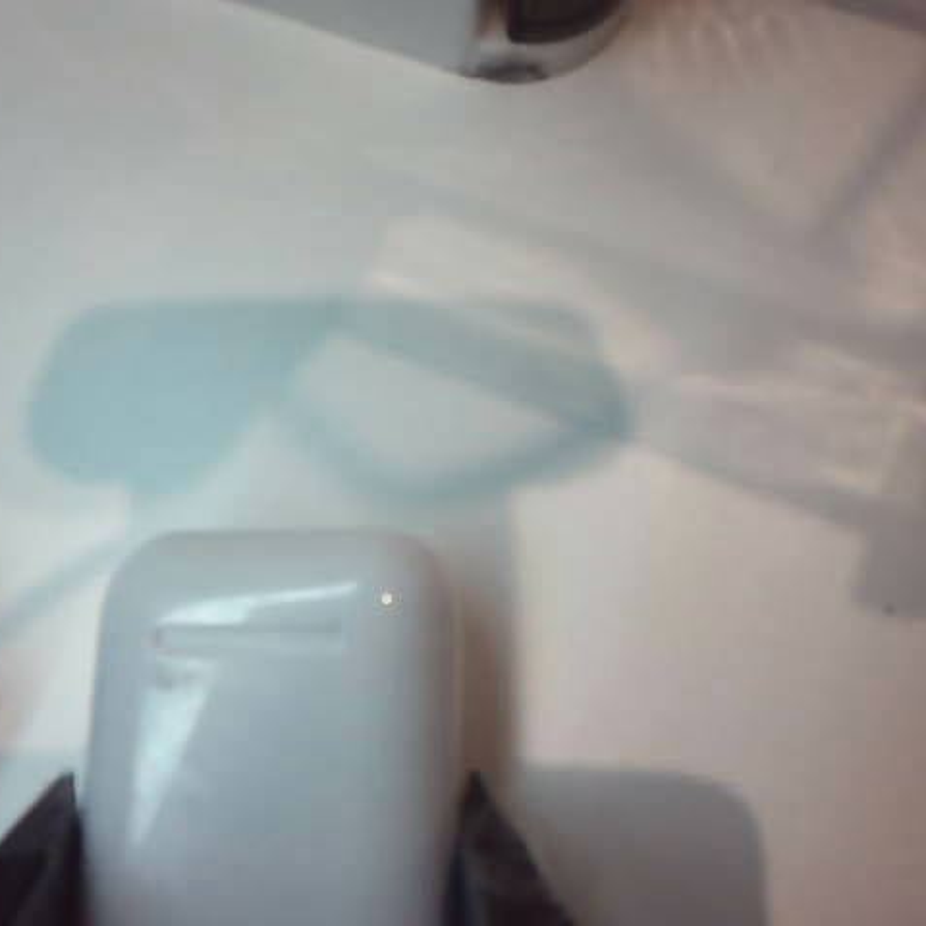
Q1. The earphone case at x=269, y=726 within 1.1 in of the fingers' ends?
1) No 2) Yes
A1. 2

